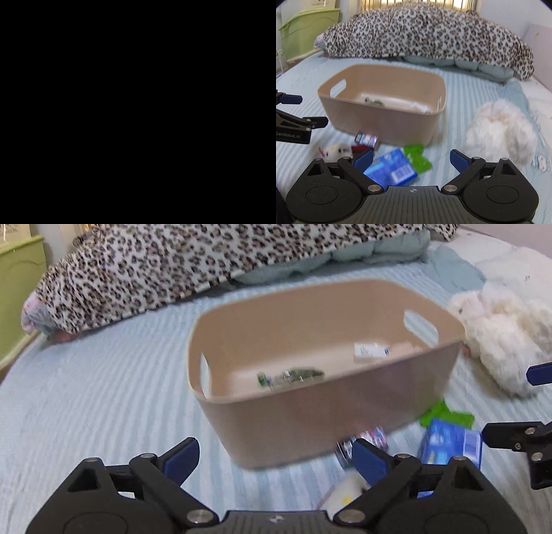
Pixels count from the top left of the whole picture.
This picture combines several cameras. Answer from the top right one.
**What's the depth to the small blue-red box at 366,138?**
26.4 cm

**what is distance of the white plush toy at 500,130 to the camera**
21.5 cm

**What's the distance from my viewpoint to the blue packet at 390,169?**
20.7 cm

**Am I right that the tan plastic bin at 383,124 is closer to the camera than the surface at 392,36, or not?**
Yes

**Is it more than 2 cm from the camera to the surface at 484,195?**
Yes

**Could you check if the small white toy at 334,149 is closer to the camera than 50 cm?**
Yes

